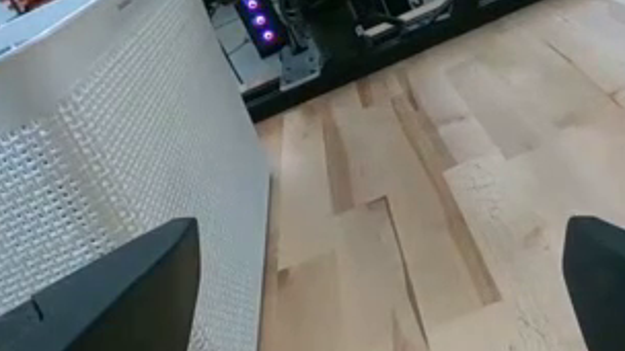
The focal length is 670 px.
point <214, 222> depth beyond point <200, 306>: 7.1 centimeters
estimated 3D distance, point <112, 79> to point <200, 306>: 11.8 centimeters
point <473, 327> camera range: 34.8 centimeters
